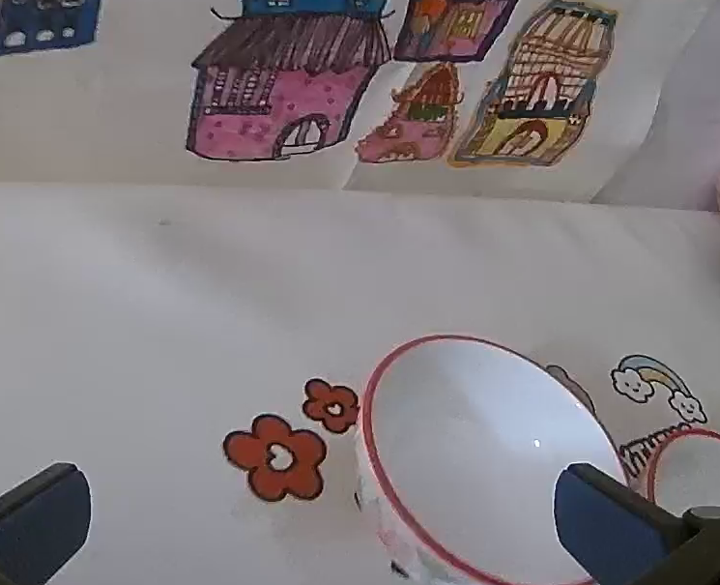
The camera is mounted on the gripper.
How much farther from the viewer is the spot at 459,177 than the spot at 267,301? Use mm. Answer in a sentence.
The spot at 459,177 is 106 mm farther back.
What is the Euclidean distance between the spot at 404,297 and the spot at 267,301? Use mm. Tell me briefly.
Close to 61 mm.
In the actual world, the spot at 459,177 is how far from the spot at 505,246? Use mm. Tell me briefly.
Somewhere around 43 mm.
Does the camera see the spot at 7,431 at a greater distance than the spot at 104,3? Reply YES or NO.
NO
Which is closer to the camera if you compare the spot at 505,246 and the spot at 404,297? Answer in a sentence.
It looks like the spot at 404,297 is nearer.
